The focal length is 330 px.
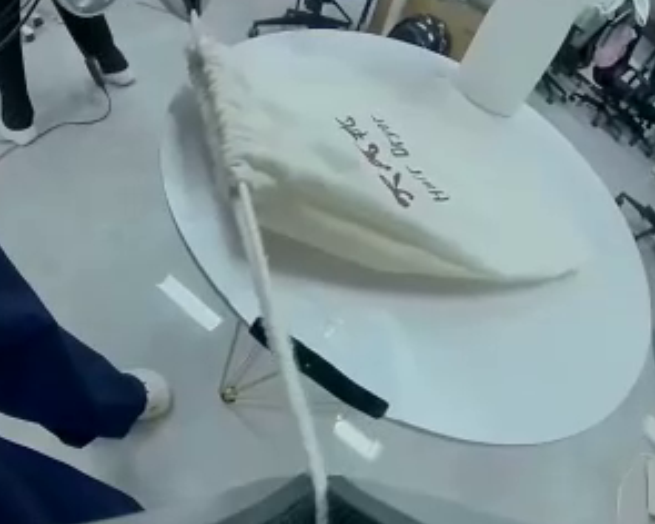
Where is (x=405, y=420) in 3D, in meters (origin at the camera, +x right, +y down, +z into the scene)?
(0.038, 0.076, 0.149)

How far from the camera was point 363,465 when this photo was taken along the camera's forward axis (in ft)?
2.300

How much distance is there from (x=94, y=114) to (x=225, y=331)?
42.15 inches

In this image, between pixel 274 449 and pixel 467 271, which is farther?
pixel 274 449

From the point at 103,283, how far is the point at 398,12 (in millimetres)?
1877

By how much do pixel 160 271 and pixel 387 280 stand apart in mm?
825

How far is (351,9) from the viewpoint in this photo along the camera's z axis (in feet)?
7.404

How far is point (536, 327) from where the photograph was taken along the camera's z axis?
0.203m

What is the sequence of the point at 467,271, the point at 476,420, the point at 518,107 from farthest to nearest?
1. the point at 518,107
2. the point at 467,271
3. the point at 476,420

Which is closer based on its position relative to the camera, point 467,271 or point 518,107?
point 467,271

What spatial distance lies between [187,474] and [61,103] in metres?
1.504

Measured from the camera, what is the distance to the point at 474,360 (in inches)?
6.98

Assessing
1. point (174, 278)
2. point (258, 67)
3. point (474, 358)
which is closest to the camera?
point (474, 358)

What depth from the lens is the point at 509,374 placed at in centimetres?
17.8

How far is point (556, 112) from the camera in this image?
245.1 cm

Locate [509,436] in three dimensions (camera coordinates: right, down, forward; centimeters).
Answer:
(10.1, 9.2, 15.5)

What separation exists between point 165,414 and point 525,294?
75.0 centimetres

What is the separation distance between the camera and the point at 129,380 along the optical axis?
0.594 m

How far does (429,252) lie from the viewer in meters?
0.202

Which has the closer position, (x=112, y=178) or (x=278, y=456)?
(x=278, y=456)

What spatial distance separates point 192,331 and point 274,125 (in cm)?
70.8

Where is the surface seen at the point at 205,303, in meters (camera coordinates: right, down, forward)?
(-0.319, 0.102, 0.843)

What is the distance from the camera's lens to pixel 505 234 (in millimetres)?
236
